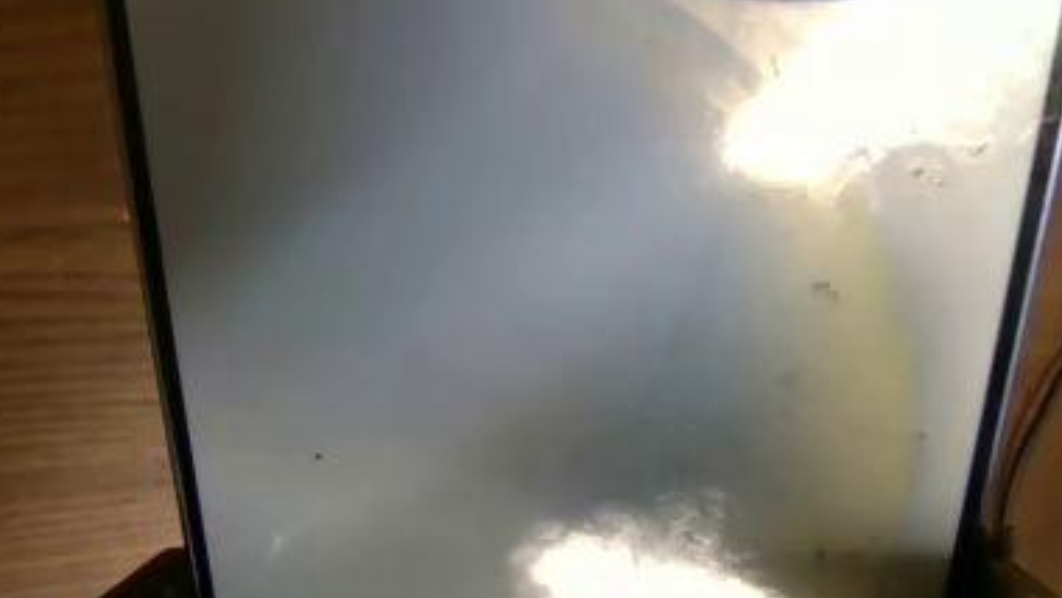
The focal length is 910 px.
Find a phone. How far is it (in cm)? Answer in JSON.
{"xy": [599, 51], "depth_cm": 7.0}
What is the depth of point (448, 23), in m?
0.069
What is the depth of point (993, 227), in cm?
7.6
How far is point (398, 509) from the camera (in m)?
0.085
